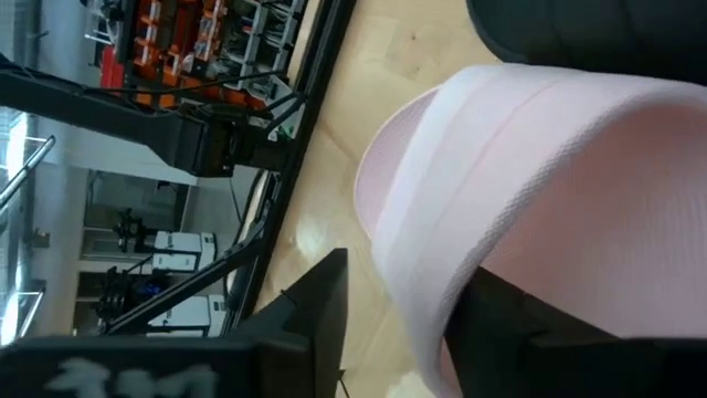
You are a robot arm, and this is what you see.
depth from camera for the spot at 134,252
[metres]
approximately 4.628 metres
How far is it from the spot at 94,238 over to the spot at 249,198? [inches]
approximately 197.6 inches
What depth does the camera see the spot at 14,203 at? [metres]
approximately 4.207 metres
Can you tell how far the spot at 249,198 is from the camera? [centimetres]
approximately 69.6 centimetres
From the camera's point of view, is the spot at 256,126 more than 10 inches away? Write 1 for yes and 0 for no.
1
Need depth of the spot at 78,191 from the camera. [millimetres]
approximately 4515 millimetres
